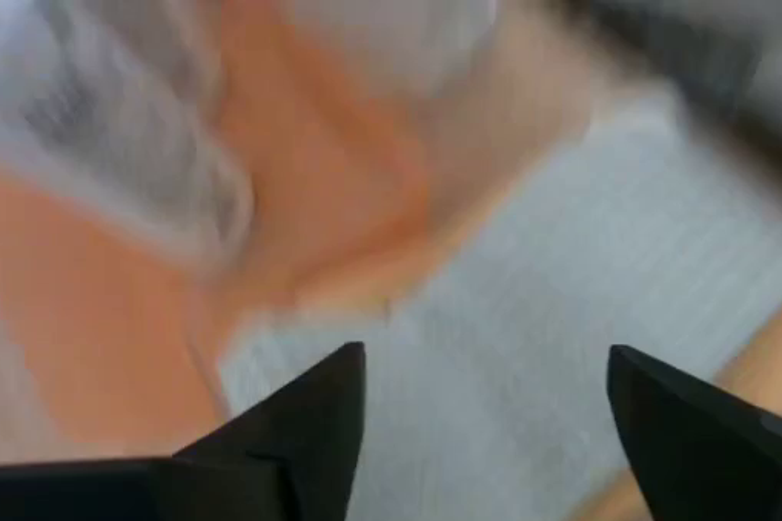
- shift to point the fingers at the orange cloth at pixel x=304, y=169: 0.098 m left; 0.011 m up
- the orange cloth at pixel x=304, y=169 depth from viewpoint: 0.308 m
